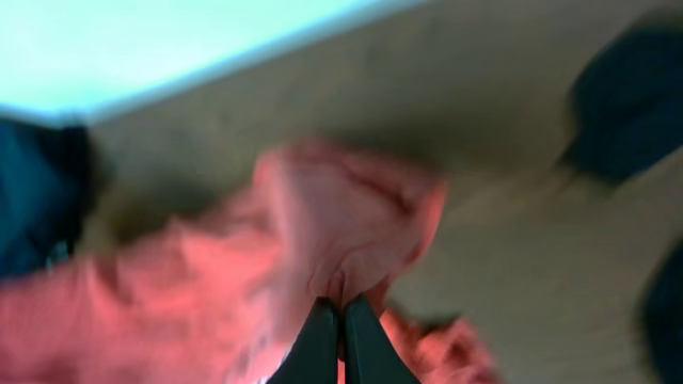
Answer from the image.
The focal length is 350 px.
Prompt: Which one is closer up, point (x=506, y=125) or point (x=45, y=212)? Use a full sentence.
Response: Of point (x=506, y=125) and point (x=45, y=212), the one in front from the camera's view is point (x=506, y=125).

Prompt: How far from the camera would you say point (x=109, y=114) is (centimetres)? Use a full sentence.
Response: Along the camera's viewing axis, point (x=109, y=114) is 62.2 cm out.

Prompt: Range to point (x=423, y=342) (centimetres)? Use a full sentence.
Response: The z-distance from the camera to point (x=423, y=342) is 36.4 cm.

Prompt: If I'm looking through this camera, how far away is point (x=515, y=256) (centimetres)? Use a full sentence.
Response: From the viewpoint of this photo, point (x=515, y=256) is 36.4 cm away.

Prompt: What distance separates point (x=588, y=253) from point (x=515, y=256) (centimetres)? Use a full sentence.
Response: From point (x=588, y=253) to point (x=515, y=256) it is 6.7 cm.

